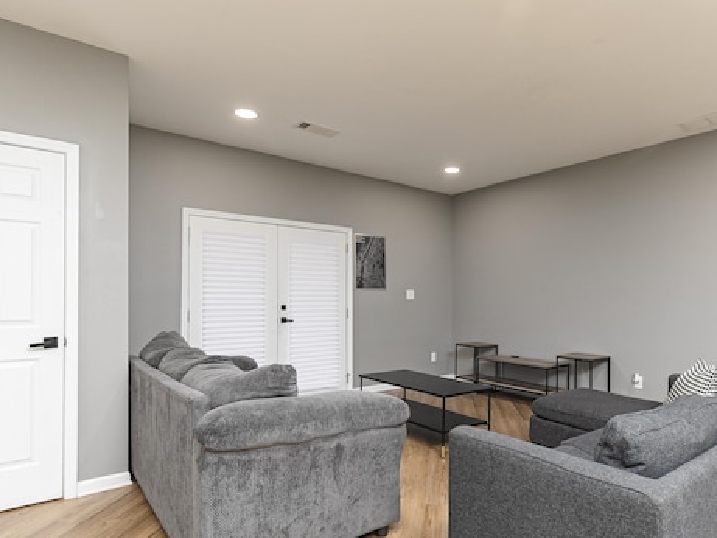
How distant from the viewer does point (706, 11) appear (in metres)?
2.26

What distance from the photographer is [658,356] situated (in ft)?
13.4

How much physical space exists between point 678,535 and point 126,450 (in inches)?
118

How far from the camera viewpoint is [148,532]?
2.37 meters

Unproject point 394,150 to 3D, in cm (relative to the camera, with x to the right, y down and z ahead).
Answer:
(37, -118, 466)

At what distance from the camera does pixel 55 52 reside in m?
2.94

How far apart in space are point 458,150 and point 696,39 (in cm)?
228

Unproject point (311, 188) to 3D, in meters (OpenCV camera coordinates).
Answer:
(-0.49, -0.87, 5.24)

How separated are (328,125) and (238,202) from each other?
1.28 metres

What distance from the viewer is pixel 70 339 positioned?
9.42 feet

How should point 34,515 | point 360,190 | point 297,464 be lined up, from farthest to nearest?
point 360,190 → point 34,515 → point 297,464

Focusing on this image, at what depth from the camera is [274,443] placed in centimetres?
183

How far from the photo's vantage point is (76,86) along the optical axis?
2.99 m

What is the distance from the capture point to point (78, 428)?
112 inches

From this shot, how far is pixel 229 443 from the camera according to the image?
5.66 ft

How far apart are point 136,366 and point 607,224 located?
14.4 feet

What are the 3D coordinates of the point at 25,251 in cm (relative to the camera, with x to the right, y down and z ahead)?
(-182, -9, 280)

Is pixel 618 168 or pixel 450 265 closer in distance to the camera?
pixel 618 168

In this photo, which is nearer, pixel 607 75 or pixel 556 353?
pixel 607 75

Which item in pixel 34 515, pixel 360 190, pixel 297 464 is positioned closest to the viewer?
pixel 297 464

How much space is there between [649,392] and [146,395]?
14.0ft

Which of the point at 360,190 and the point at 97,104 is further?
the point at 360,190

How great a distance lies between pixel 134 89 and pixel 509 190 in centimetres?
409
